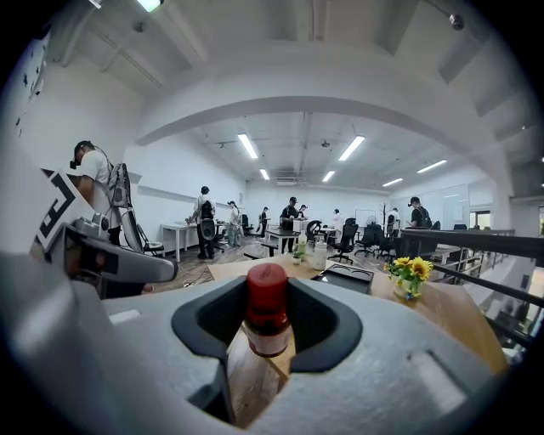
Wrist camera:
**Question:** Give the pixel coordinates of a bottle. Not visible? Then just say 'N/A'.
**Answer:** column 266, row 313

